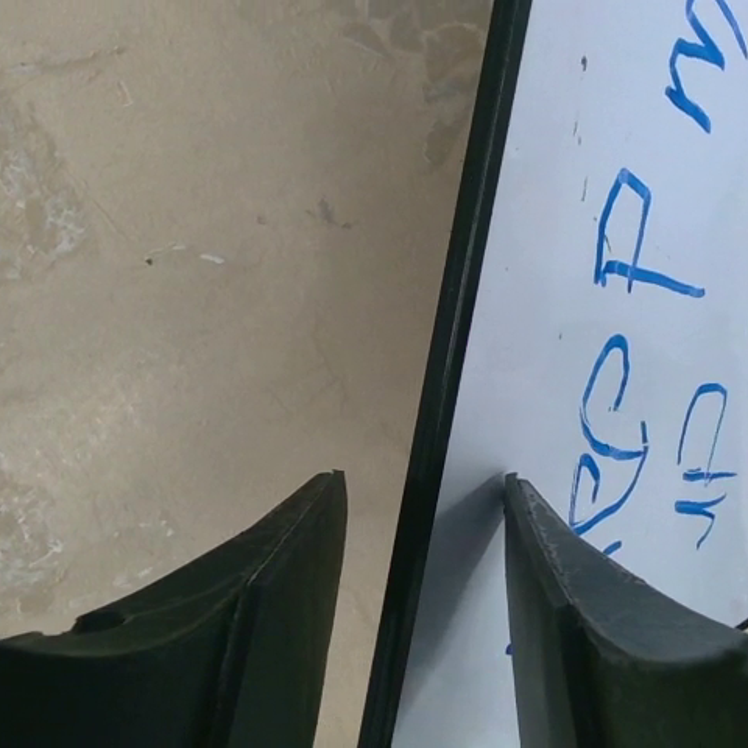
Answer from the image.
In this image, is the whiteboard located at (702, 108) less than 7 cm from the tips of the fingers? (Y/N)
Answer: N
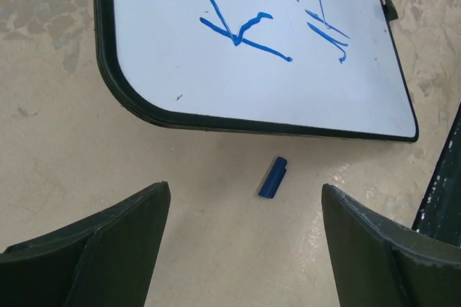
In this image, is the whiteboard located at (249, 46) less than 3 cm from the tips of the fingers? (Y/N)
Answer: N
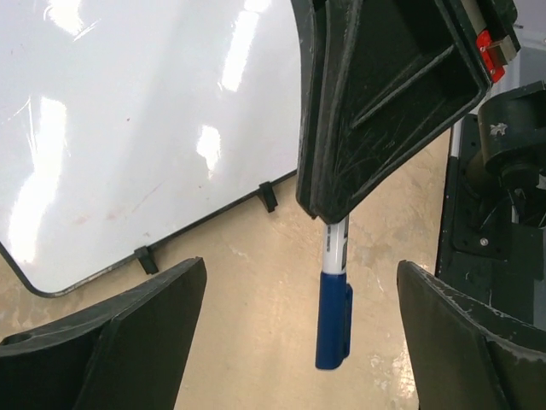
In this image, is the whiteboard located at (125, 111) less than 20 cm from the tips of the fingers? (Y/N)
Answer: N
